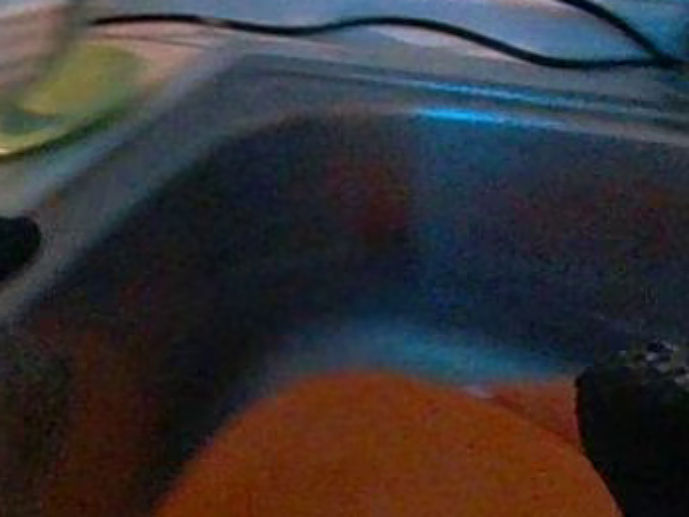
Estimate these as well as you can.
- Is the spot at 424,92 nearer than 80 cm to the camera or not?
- Yes
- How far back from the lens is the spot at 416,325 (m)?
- 0.476 m
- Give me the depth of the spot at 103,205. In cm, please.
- 32.4 cm
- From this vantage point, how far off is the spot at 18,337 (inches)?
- 3.5 in
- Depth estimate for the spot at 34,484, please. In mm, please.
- 84 mm
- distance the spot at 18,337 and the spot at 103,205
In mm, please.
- 246 mm
